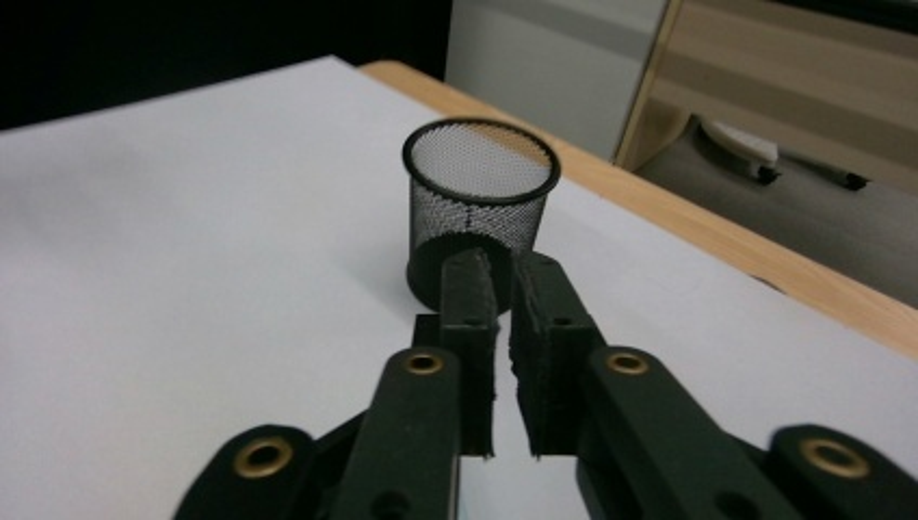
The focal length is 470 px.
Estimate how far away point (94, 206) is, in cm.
35.2
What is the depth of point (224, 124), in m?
0.46
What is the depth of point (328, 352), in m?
0.28
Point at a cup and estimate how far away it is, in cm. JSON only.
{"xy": [481, 204], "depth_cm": 24.0}
